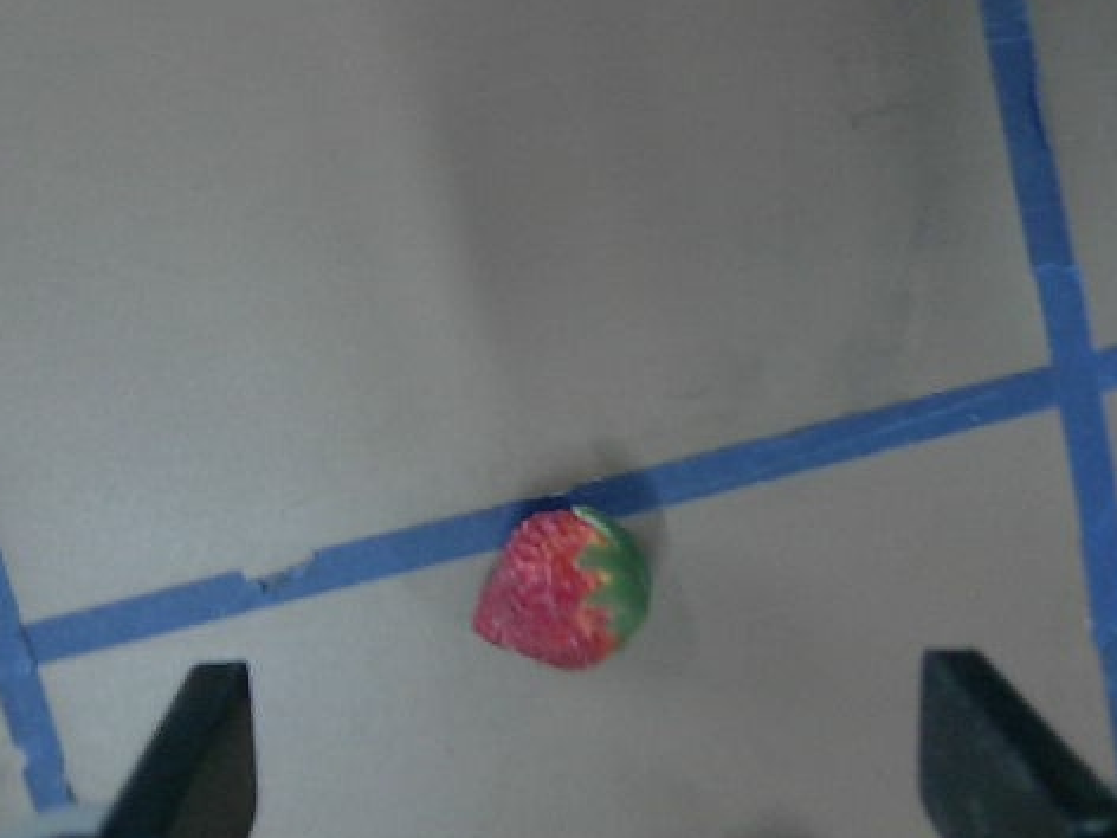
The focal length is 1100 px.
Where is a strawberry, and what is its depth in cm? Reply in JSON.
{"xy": [564, 588], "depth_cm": 21.9}
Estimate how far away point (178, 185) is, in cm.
23.1
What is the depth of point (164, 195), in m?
0.231
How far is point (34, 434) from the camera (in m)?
0.236
